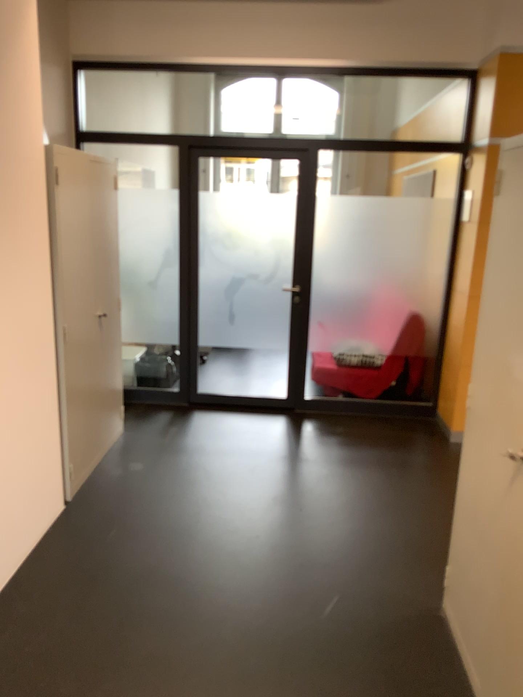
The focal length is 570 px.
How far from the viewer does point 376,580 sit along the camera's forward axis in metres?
2.59

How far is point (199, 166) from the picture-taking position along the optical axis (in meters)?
4.39

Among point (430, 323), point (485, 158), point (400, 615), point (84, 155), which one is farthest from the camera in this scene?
point (430, 323)

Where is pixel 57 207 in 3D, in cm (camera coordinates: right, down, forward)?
(-100, -66, 279)

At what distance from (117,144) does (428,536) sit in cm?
344

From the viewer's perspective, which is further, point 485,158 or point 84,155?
point 485,158

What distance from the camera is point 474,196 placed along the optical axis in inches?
154

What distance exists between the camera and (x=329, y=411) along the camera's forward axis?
4.63 metres

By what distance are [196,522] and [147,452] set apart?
94 centimetres

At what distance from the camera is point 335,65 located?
4219 millimetres

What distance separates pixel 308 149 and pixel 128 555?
3067mm

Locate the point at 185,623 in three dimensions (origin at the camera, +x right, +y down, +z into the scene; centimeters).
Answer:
(-30, 113, 229)

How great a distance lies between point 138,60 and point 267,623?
388 cm

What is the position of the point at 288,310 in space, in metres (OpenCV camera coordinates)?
(0.23, -0.24, 4.54)

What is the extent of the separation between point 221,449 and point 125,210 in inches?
79.6

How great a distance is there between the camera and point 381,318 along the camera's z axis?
14.9ft

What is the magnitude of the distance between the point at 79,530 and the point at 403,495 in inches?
71.4

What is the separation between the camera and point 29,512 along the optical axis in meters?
2.66

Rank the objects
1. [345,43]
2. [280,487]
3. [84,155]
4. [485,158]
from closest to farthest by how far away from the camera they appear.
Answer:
[84,155], [280,487], [485,158], [345,43]

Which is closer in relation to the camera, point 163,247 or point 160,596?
point 160,596

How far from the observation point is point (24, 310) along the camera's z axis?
8.41 feet

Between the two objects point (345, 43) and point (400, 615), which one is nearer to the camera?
point (400, 615)

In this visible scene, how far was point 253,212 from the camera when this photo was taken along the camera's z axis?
14.5ft
